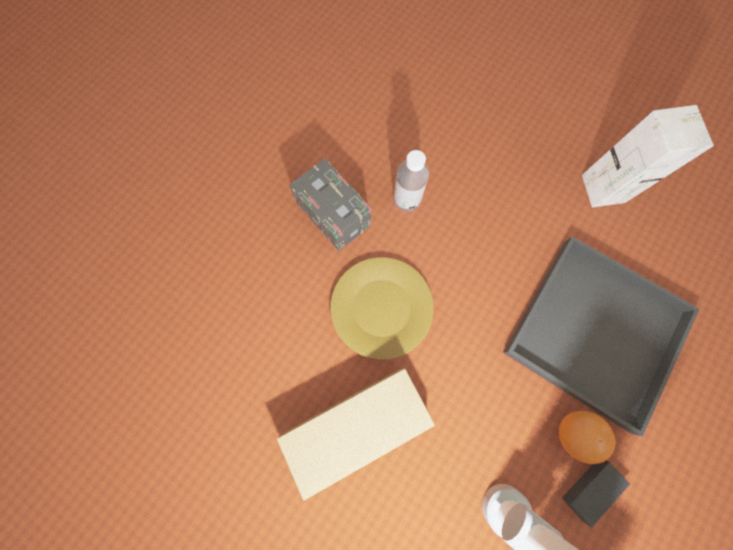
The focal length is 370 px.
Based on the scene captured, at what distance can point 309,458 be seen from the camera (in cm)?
57.2

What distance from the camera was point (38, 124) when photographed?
0.81m

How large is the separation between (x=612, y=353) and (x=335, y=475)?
534mm

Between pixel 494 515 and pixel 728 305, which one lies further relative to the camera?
pixel 728 305

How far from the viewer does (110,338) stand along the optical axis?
0.70 m

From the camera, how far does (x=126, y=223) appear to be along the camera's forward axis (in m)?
0.75

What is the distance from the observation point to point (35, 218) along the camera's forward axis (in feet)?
2.48

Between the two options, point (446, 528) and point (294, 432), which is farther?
point (446, 528)

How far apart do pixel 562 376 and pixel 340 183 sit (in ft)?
1.74

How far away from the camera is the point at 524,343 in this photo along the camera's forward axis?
0.69m

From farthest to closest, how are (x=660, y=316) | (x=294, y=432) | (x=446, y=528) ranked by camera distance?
1. (x=660, y=316)
2. (x=446, y=528)
3. (x=294, y=432)

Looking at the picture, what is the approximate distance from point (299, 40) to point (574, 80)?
2.057ft

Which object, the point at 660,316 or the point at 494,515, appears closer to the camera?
the point at 494,515

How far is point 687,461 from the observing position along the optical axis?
64.2 cm

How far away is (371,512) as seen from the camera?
2.051 ft

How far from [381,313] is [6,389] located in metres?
0.69

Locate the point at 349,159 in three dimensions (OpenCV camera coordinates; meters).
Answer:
(-0.036, -0.241, 0.784)

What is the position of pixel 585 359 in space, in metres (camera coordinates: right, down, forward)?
(0.400, 0.154, 0.681)

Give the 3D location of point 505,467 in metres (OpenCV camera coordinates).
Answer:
(0.238, 0.331, 0.641)

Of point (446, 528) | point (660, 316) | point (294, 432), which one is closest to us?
point (294, 432)

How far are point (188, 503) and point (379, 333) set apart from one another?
16.99 inches

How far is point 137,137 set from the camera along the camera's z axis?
79.9 centimetres

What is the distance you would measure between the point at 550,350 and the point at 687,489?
308 mm
